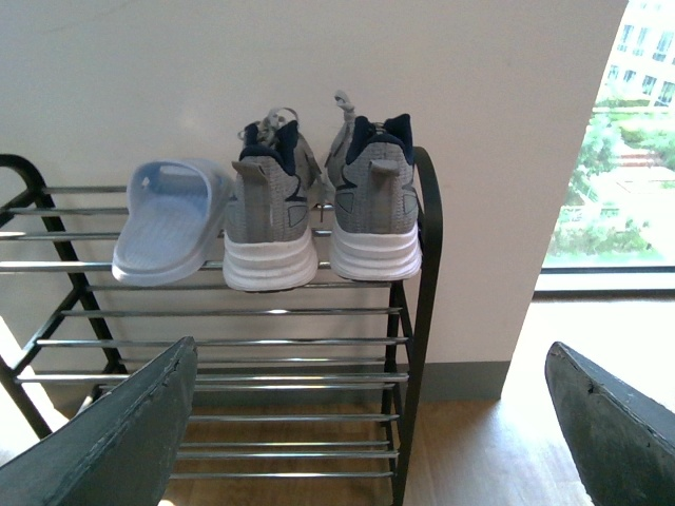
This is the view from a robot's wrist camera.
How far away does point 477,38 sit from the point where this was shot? About 0.48 m.
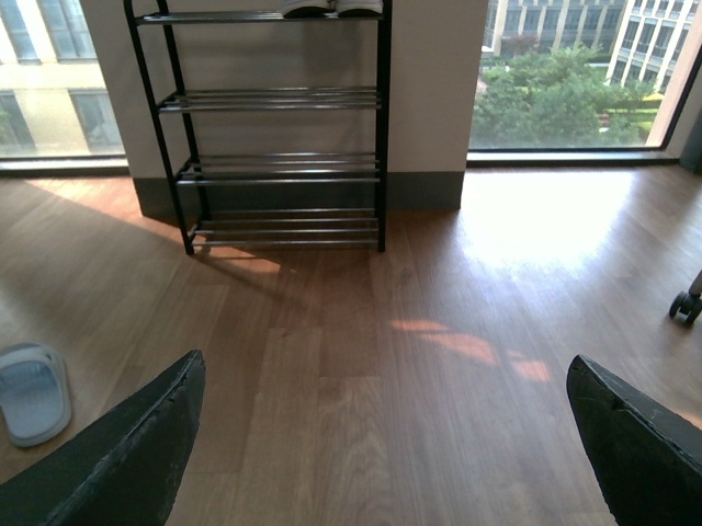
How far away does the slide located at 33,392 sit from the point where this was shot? About 0.72 m.
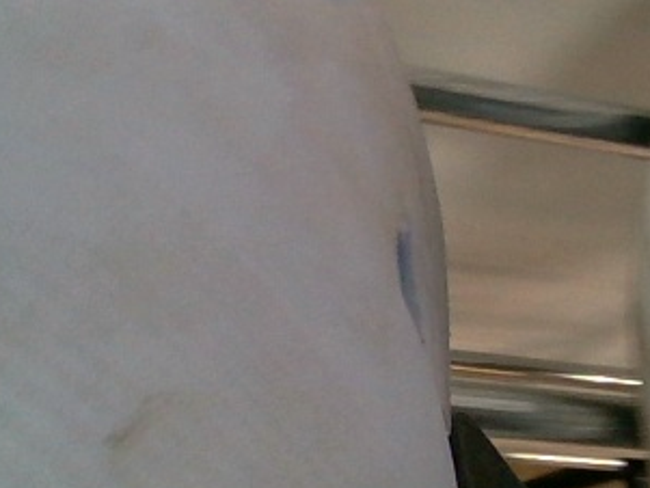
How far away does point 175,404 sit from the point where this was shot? About 0.06 m.
